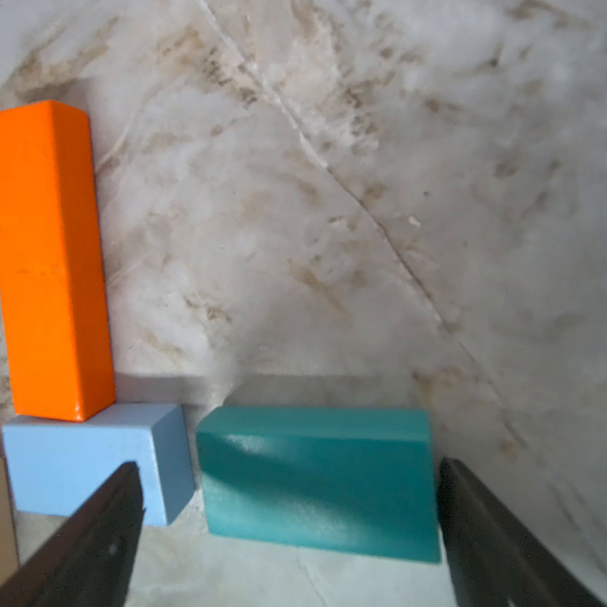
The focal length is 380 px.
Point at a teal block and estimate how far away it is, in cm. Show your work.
Pixel: (317, 477)
Edge pixels: (201, 481), (434, 486)
Span in the image = √((434 − 201)² + (486 − 481)²) = 233 px
Actual span ≈ 5.8 cm
Depth = focal length × actual span / span in the image = 380 × 5.8 / 233 = 9.5 cm
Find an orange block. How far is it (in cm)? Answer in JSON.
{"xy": [36, 141], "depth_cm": 11.0}
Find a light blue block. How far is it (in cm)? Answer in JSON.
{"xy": [63, 456], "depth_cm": 11.7}
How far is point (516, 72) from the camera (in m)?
0.085
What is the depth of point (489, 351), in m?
0.092
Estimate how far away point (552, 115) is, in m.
0.084
